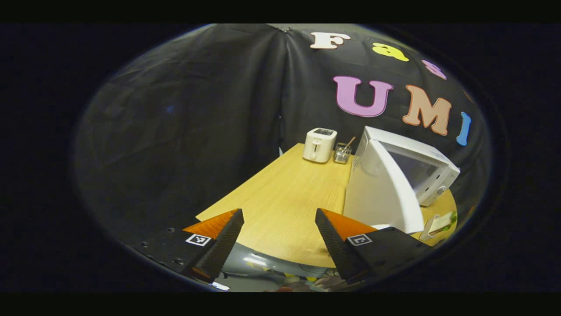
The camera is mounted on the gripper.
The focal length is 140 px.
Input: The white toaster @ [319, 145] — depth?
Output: 599 mm.
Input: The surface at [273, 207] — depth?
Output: 381 mm.
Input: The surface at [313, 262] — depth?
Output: 218 mm.
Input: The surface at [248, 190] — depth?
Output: 443 mm.
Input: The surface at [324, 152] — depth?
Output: 616 mm.
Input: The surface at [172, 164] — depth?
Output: 408 mm.
